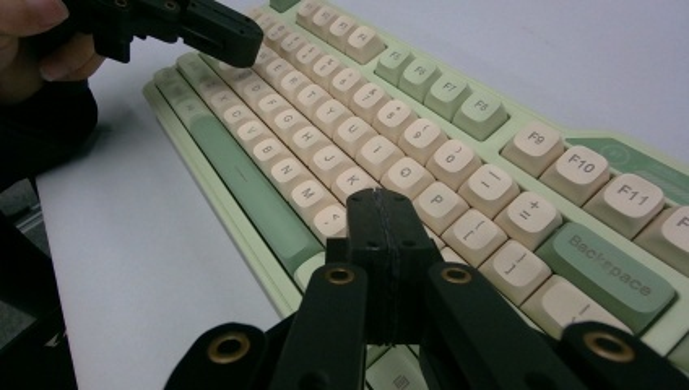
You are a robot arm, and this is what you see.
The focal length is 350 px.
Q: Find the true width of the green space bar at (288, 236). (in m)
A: Approx. 0.017m
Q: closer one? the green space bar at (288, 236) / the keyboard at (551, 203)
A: The keyboard
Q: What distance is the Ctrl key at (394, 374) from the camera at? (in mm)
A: Approx. 115mm
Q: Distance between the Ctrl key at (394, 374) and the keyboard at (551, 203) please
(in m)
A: Approx. 0.083m
